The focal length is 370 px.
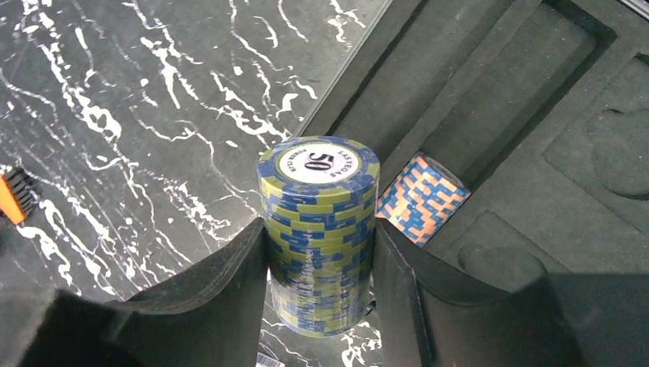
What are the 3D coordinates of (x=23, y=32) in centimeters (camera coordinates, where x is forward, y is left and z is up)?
(33.8, 27.8, 13.9)

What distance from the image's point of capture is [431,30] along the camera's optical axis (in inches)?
8.66

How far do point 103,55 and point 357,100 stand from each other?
0.236 m

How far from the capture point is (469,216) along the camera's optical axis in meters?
0.219

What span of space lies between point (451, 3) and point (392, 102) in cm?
6.5

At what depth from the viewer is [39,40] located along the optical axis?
33.5 centimetres

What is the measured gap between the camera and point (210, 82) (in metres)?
0.300

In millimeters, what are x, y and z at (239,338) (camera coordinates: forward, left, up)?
(95, 22, -39)

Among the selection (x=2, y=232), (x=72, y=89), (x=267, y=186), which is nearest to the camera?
(x=267, y=186)

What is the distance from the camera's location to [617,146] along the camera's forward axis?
20.0 centimetres

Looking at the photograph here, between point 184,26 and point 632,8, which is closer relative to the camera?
point 632,8

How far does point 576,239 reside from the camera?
0.207 meters

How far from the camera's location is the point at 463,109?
0.225m

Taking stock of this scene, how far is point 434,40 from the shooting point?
221 mm

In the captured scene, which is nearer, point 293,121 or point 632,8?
point 632,8

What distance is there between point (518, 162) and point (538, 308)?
0.188 meters

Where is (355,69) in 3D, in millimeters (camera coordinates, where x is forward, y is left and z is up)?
(217, -18, 67)

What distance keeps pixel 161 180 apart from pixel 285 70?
156 mm

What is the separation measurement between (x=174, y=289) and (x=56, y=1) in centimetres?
36.5

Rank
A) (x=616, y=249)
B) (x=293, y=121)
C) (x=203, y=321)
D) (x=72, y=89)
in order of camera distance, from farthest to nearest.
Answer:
(x=72, y=89) > (x=293, y=121) > (x=616, y=249) > (x=203, y=321)

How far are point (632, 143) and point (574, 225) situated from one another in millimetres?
53

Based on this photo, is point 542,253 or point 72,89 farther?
point 72,89

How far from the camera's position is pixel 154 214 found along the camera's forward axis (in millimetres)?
350
